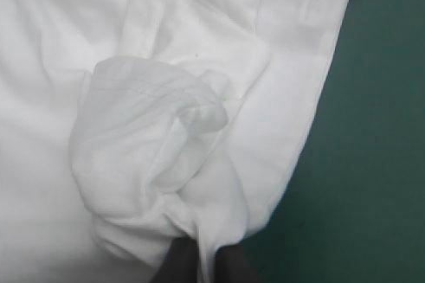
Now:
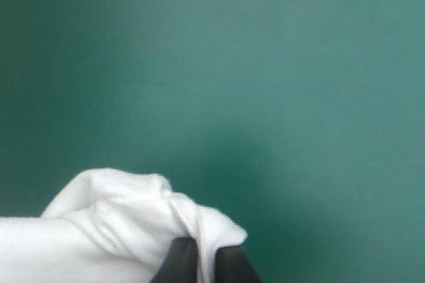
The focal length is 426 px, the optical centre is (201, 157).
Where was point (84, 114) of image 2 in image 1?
out of view
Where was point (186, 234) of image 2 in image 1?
moved
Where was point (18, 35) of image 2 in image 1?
out of view
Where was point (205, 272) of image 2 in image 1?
moved
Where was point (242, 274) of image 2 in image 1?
on the gripper
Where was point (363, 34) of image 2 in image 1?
out of view
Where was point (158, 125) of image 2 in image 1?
out of view
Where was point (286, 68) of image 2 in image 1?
out of view
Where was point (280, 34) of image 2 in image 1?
out of view
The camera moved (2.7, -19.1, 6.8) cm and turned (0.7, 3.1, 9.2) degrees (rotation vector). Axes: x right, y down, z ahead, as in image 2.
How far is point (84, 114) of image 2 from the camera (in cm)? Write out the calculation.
In image 1: out of view, so can't triangulate
Depth ≈ 18.4 cm
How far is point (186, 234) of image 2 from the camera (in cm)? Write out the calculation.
In image 1: it moved, so can't triangulate
Depth ≈ 12.7 cm
